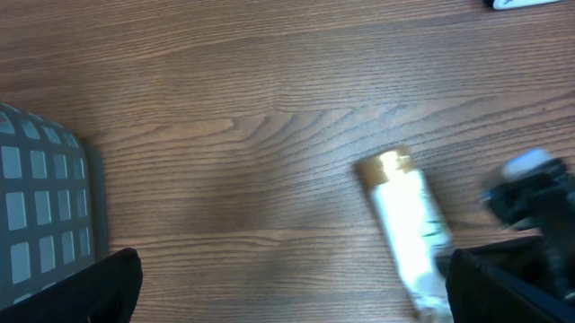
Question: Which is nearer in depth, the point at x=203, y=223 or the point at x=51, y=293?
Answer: The point at x=51, y=293

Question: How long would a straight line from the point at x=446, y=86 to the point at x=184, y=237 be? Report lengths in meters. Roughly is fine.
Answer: 0.33 m

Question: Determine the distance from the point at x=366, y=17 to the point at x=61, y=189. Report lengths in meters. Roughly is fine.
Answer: 0.34 m

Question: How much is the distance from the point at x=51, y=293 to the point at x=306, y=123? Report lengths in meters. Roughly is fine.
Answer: 0.27 m

